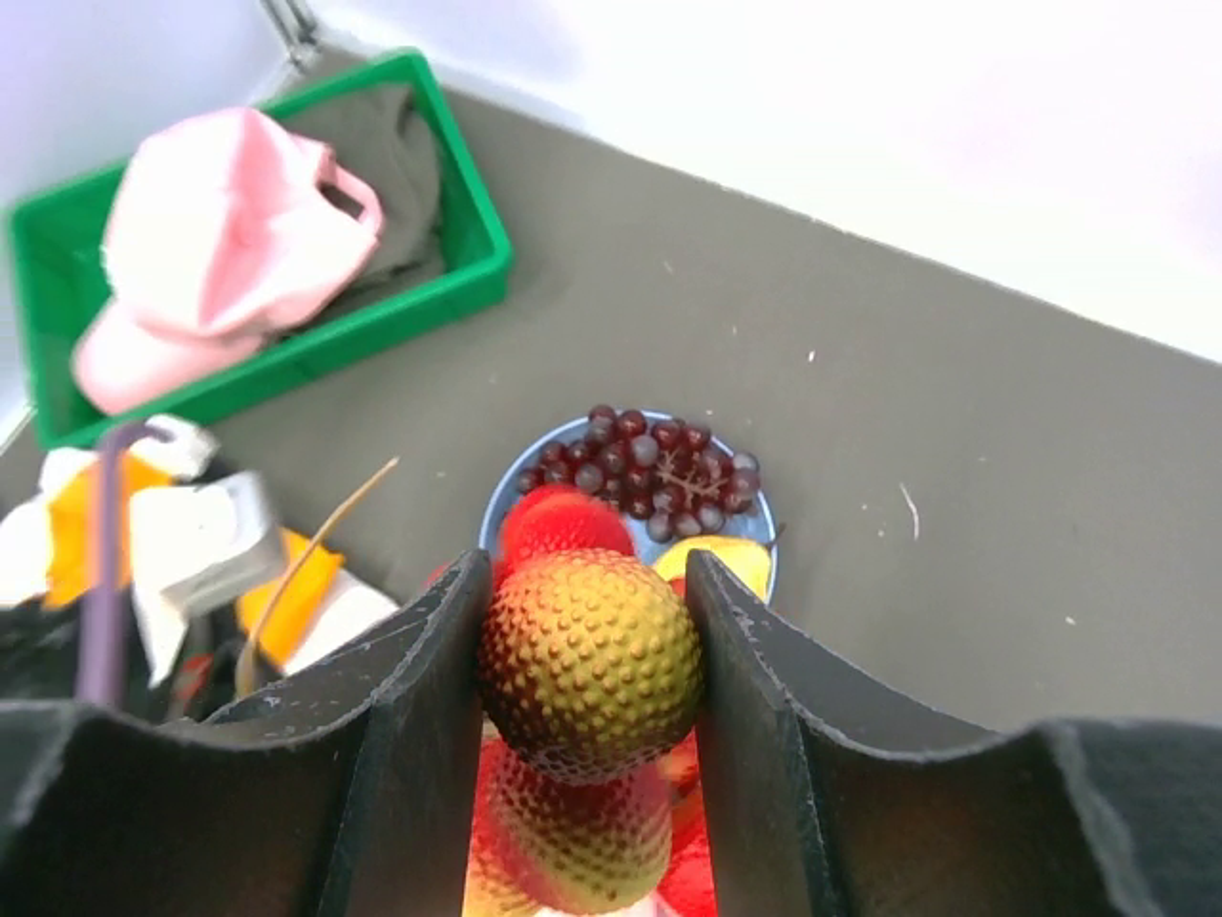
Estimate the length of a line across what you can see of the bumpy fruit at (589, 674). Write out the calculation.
Real size ≈ 3.6 cm
Edge pixels: (589, 551), (589, 782)
Size in the image = 782 - 551 = 231 px
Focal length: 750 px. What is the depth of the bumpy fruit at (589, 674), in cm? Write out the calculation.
Depth = focal length · real size / size in the image = 750 · 3.6 / 231 = 11.7 cm
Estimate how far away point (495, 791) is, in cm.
13.5
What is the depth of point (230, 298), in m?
0.517
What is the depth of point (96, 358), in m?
0.579
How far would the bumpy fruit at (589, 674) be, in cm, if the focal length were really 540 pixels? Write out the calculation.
Depth = focal length · real size / size in the image = 540 · 3.6 / 231 = 8.4 cm
